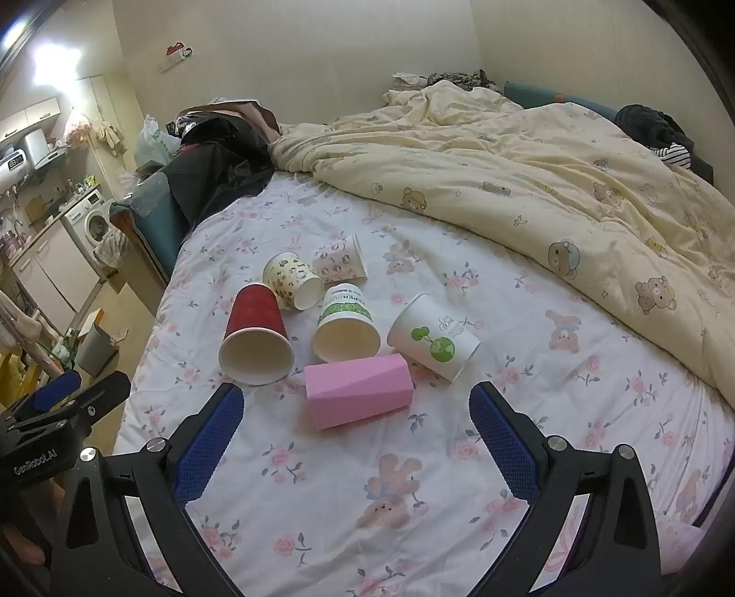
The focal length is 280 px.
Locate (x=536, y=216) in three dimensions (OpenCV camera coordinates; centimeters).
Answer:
(26.5, -13.1, 33.9)

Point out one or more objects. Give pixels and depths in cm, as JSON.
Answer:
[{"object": "floral bedsheet", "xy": [349, 469], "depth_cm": 23.6}, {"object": "pink faceted cup", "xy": [359, 391], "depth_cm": 25.3}, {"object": "green-banded white cup", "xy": [347, 326], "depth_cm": 28.8}, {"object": "red ribbed cup", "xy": [255, 335], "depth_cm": 28.7}, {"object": "cream bear-print duvet", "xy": [528, 175], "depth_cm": 43.9}]

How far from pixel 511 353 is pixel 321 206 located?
51.0 cm

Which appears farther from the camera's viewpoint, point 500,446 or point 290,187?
point 290,187

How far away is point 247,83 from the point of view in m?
1.105

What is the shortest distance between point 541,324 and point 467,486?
20.6 cm

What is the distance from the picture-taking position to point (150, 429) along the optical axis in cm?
28.1

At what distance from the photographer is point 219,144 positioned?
0.860 m

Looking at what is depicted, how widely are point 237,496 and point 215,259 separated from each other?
459 mm

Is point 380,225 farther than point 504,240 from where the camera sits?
Yes

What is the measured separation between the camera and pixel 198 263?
52.1 cm

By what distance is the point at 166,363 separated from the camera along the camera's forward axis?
1.174 ft

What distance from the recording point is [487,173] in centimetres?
45.2

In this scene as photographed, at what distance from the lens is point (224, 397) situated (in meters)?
0.095

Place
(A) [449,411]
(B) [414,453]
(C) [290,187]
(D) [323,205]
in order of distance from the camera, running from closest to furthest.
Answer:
(B) [414,453] → (A) [449,411] → (D) [323,205] → (C) [290,187]

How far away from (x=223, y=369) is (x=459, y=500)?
0.917 ft

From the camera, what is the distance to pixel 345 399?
25.3 cm

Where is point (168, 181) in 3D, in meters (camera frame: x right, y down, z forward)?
(-0.479, -0.317, 0.556)
